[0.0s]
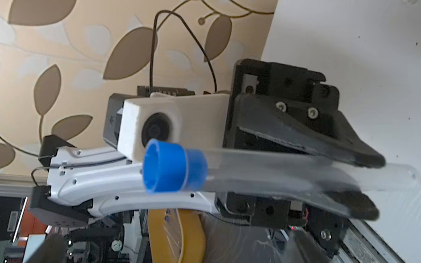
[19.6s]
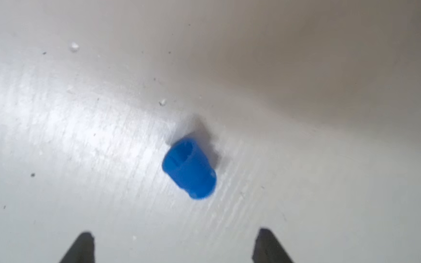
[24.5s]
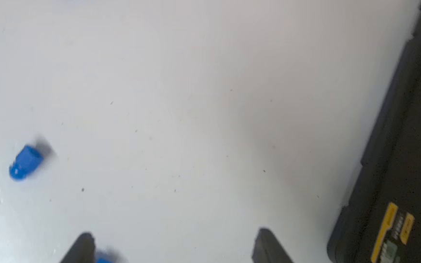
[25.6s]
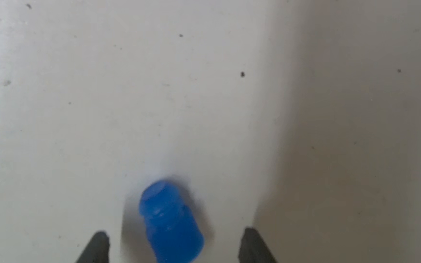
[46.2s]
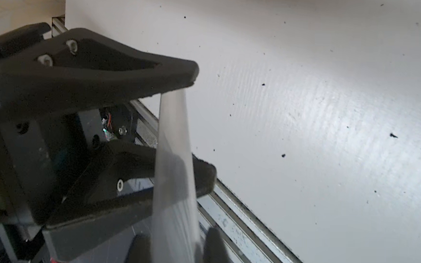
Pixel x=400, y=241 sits 24.1 cm from the camera.
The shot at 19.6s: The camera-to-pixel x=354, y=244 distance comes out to 17.3 cm.
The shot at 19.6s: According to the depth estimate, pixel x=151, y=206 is 15.6 cm from the camera.
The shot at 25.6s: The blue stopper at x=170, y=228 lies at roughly 10.8 cm from the camera.
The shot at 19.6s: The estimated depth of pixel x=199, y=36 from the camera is 12.5 cm.
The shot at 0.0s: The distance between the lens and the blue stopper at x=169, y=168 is 11.5 cm.
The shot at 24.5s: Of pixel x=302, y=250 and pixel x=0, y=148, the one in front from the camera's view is pixel x=0, y=148.
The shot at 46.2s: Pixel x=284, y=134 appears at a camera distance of 28.4 cm.
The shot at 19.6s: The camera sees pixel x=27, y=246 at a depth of 15.9 cm.
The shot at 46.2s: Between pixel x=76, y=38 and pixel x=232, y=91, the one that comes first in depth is pixel x=76, y=38.
